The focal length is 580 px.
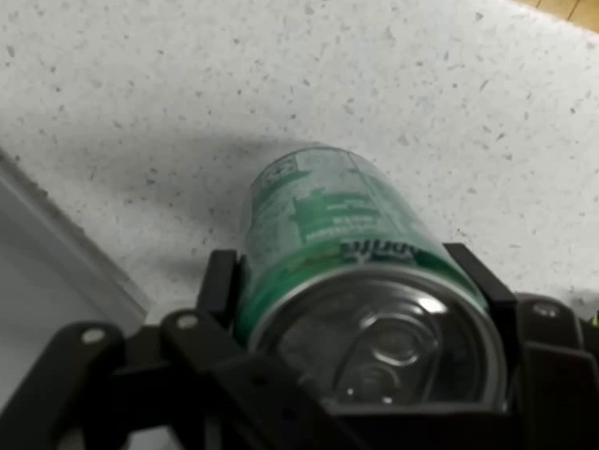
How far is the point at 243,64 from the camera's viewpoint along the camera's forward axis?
196mm

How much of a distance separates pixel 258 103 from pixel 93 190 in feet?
0.23

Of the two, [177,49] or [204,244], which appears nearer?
[177,49]

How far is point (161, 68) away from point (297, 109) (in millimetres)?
49

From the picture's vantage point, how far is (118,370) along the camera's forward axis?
0.11 meters

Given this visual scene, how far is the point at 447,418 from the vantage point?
9.6cm

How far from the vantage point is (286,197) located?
164 millimetres

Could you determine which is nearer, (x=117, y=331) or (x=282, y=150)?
(x=117, y=331)

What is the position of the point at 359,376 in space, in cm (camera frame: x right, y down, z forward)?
(1.3, 3.4, 13.5)

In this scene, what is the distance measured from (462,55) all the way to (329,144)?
2.05 inches

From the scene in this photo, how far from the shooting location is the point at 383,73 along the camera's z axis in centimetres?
20.0

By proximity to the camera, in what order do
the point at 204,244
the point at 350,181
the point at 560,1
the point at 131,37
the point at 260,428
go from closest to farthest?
the point at 260,428, the point at 350,181, the point at 131,37, the point at 204,244, the point at 560,1

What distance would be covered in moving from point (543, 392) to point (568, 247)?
0.491 ft

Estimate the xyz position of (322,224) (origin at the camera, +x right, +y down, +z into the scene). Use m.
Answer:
(0.005, 0.000, 0.141)

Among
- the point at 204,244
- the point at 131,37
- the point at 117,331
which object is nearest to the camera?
the point at 117,331

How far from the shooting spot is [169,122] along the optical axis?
0.660ft

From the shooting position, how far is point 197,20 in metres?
0.19

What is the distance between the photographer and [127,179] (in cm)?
20.8

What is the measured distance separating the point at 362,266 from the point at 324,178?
0.05 m

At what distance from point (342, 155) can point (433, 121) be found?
3.9cm

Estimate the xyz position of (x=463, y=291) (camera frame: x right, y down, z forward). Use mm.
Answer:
(35, 14, 130)

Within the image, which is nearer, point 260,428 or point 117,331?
point 260,428

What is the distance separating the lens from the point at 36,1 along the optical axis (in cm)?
18.4
